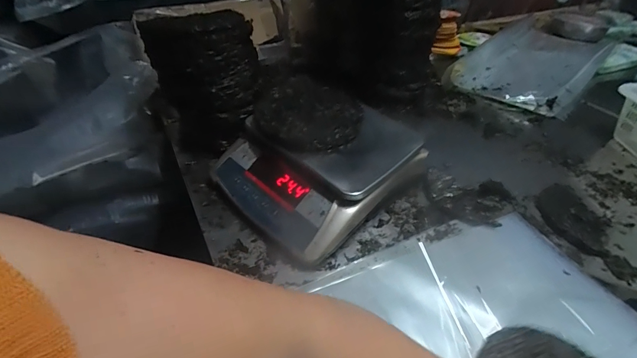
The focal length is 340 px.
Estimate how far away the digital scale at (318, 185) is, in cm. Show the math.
Edges: (251, 222), (375, 110)
Real size ≈ 31.3 cm
Size in the image = sqrt((375 - 251)^2 + (222 - 110)^2) = 167 px
Distance = focal length * real size / size in the image = 340 * 31.3 / 167 = 63.7 cm
